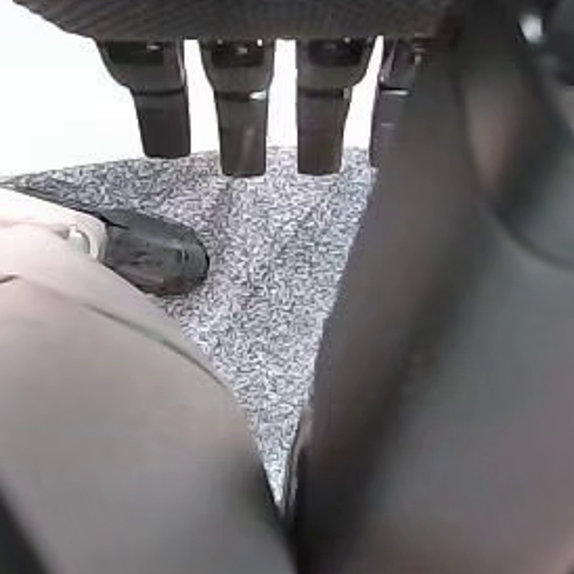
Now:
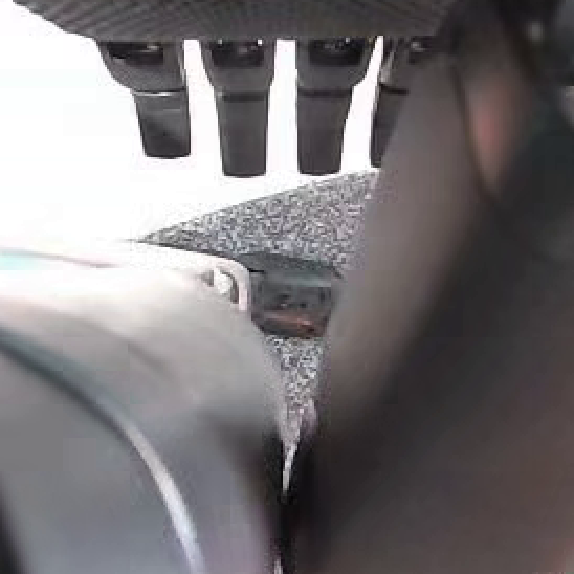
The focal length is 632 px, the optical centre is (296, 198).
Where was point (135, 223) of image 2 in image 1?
[8, 163]
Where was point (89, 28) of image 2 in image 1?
on the gripper
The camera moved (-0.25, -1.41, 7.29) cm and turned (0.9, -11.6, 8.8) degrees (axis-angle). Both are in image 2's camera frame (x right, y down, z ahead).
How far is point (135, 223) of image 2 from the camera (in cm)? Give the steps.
Match in image 1: (8, 163)
Lens distortion: small
Corrected for the turn = (8, 163) rotated by (-0.9, 11.6, -8.8) degrees = (150, 207)
Disparity in y = 207 - 223 = -16 px
Pixels from centre = 207 - 198 = 9 px
Depth = (focal length × move down - pixels from centre × move ahead) / disparity = (632 × (-1.41) - 9 × 7.29) / (-16) = (-891.12 - 65.61) / (-16) = -956.73 / (-16) = 59.8 cm
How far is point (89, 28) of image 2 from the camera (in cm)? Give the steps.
Match in image 1: it moves with the camera, so can't triangulate
Depth by eye ≈ 9.0 cm
